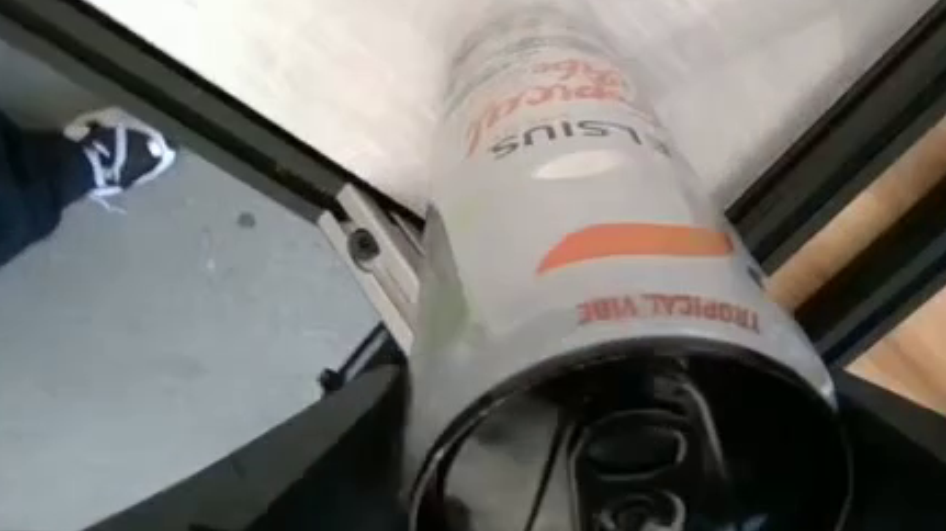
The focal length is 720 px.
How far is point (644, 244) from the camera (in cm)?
9.8
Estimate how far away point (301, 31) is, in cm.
20.7
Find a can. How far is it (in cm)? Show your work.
Position in the image: (628, 466)
Endpoints: (415, 328), (797, 328)
Apparent size = 797 - 415 = 382 px
Actual size: about 5.4 cm
Distance from the camera = focal length * actual size / apparent size = 720 * 5.4 / 382 = 10.2 cm
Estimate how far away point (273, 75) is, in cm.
21.3
